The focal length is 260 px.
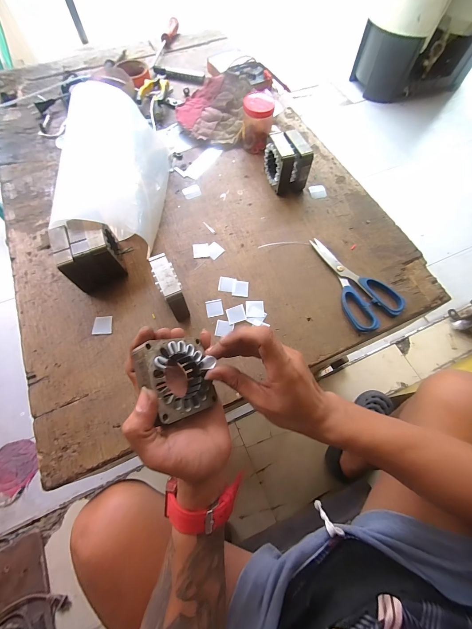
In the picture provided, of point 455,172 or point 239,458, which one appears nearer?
point 239,458

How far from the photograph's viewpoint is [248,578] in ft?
1.179

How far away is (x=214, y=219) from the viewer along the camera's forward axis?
47.3 centimetres

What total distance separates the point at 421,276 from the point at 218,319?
0.347 metres

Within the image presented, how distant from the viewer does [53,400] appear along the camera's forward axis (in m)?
0.352

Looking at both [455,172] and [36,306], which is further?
[455,172]

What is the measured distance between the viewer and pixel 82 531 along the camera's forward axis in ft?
0.983

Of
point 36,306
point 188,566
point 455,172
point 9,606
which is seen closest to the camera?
point 188,566

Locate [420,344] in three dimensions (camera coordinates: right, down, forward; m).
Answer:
(0.634, 0.104, 0.885)

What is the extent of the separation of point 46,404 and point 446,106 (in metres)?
2.749

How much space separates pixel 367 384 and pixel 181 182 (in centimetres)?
79.9

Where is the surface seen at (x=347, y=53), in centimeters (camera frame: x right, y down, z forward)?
(76.5, -178.9, 176.8)

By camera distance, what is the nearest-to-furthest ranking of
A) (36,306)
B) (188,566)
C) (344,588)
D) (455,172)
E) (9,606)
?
(188,566), (344,588), (36,306), (9,606), (455,172)

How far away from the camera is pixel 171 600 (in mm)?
237

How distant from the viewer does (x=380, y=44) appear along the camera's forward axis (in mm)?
1574

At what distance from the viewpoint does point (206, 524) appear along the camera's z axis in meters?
0.239

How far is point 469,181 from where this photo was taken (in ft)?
4.942

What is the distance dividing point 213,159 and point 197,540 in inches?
23.98

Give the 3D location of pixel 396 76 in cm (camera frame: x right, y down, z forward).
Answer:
(102.1, -151.5, 164.2)

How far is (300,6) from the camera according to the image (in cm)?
177.4

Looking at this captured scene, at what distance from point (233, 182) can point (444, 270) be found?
1319mm

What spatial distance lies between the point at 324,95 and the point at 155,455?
8.302 ft

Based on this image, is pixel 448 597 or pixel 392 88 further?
pixel 392 88
